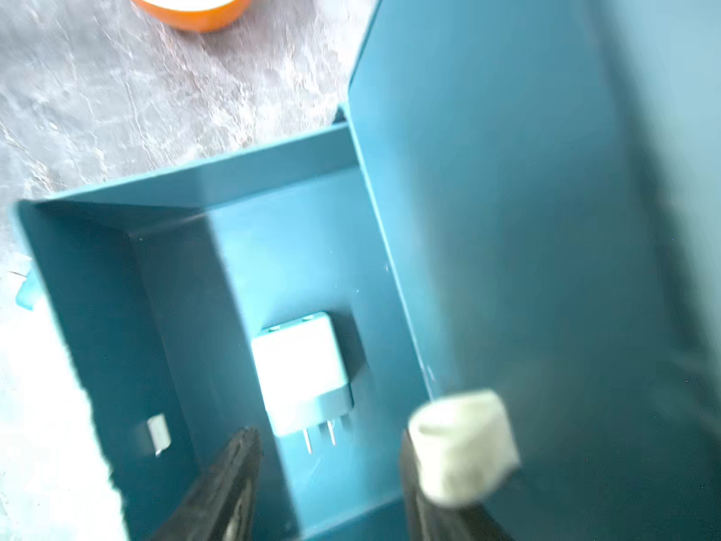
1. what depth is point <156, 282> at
about 15.0cm
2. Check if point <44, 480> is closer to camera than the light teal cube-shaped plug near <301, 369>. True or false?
false
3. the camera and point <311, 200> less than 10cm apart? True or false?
false
